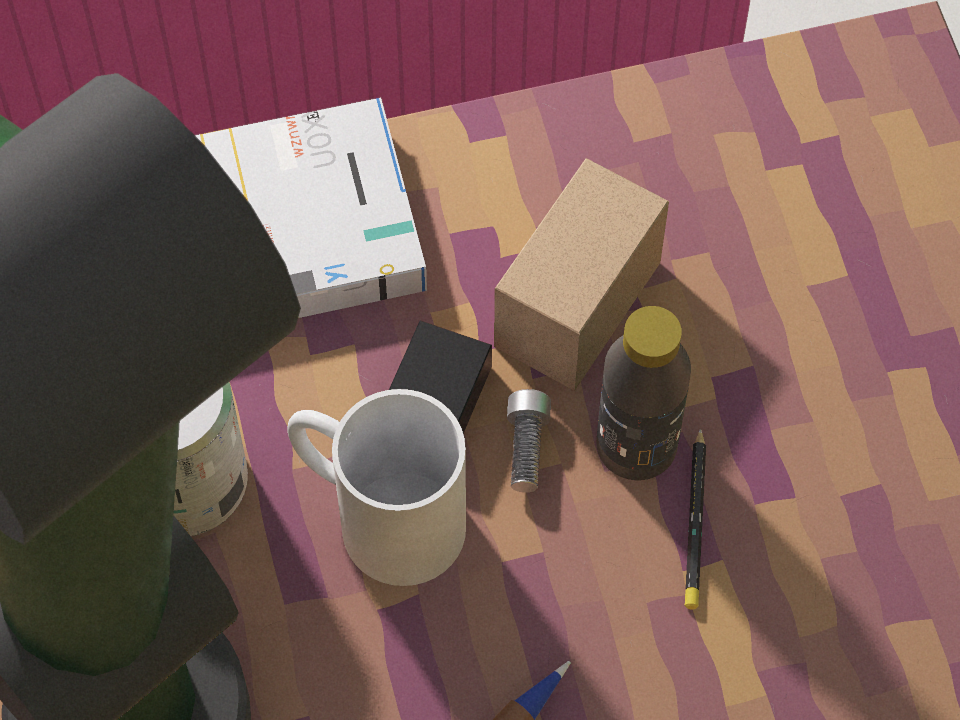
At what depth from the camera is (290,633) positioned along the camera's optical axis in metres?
1.323

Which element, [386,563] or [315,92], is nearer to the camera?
[386,563]

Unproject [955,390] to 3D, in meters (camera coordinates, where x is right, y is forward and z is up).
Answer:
(0.277, 1.392, -0.018)

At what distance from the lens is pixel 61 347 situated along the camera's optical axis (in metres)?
0.680

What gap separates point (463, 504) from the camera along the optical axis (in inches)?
51.19

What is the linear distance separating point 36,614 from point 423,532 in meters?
0.320

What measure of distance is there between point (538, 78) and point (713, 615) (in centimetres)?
80.3

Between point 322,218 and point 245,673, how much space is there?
277 mm

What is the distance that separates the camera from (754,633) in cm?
132.4

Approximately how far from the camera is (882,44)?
1501 mm

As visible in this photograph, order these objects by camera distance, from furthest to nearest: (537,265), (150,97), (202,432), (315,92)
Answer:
(315,92), (537,265), (202,432), (150,97)

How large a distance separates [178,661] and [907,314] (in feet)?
1.686

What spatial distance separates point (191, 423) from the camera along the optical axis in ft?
4.133

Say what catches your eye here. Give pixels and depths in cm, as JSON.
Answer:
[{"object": "pencil", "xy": [695, 523], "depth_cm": 134.6}, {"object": "box", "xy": [579, 273], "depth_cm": 134.3}]

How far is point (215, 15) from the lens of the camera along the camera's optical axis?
6.022ft

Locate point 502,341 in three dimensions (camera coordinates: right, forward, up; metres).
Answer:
(0.013, 1.391, 0.011)

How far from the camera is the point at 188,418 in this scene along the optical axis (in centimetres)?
126.1

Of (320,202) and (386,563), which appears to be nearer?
(386,563)
